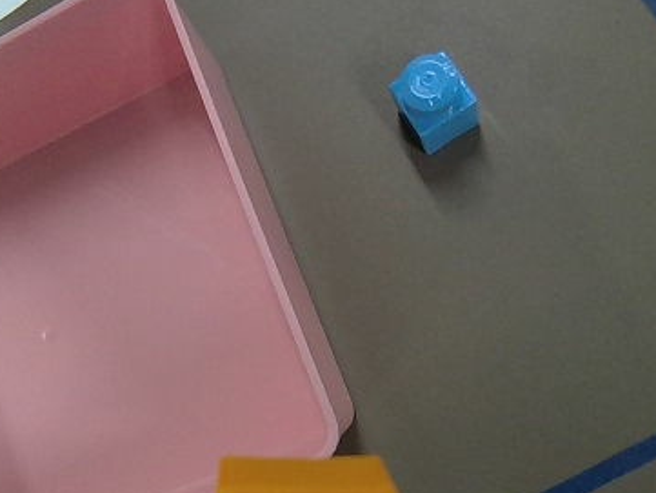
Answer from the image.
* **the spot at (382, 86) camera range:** 45.9 cm.
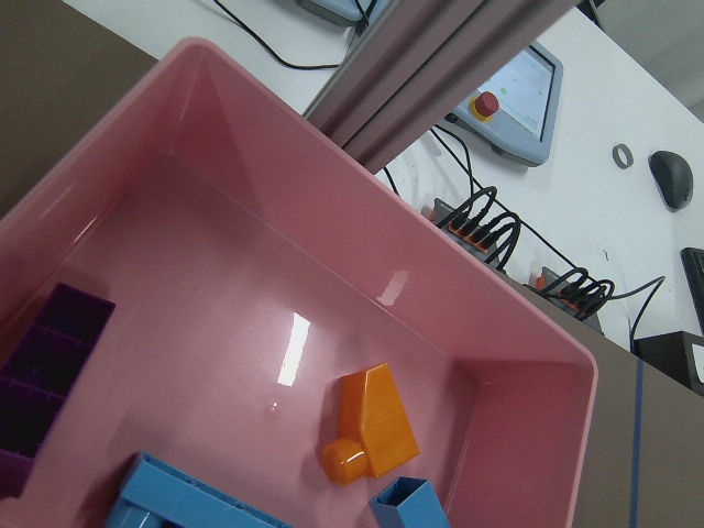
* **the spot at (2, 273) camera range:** 21.7 cm.
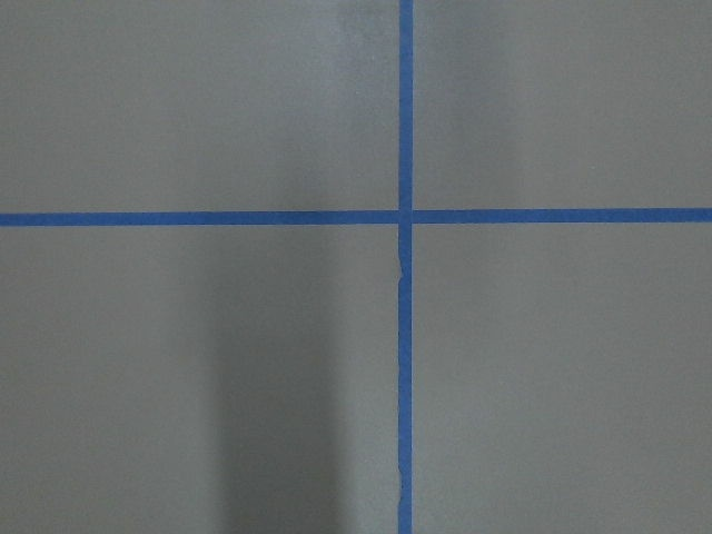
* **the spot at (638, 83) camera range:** 36.9 cm.
